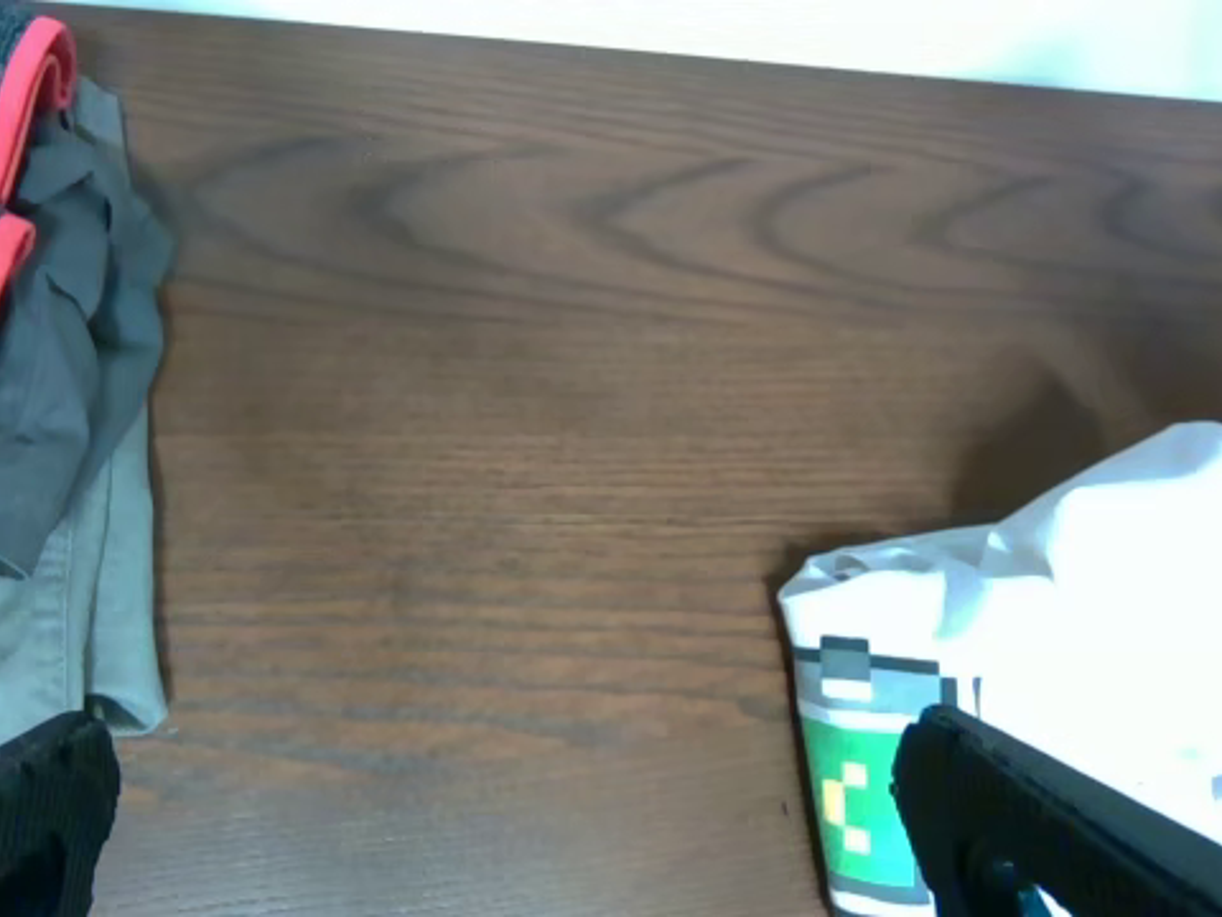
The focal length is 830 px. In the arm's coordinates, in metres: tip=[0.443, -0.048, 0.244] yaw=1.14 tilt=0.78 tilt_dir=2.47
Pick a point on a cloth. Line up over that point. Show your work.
Cloth: pixel (1073, 620)
Going straight down, the gripper lands at: (357, 722)
Gap right in the picture: about 0.276 m
Gap up in the picture: about 0.041 m
Picture right, in the arm's axes = (cos(yaw), sin(yaw)) = (cos(1.14), sin(1.14)) = (0.418, 0.909)
Picture up, in the arm's axes = (-sin(yaw), cos(yaw)) = (-0.909, 0.418)
Move = gap right * picture right + gap up * picture up = 0.276 * (0.418, 0.909) + 0.041 * (-0.909, 0.418) = (0.078, 0.268) m
Goal = tip + move = (0.443, -0.048) + (0.078, 0.268) = (0.521, 0.220) m
Distance to move = sqrt(0.078^2 + 0.268^2) = 0.279 m
Already lined up (within 0.02 m)? 0.279 >= 0.02, so no
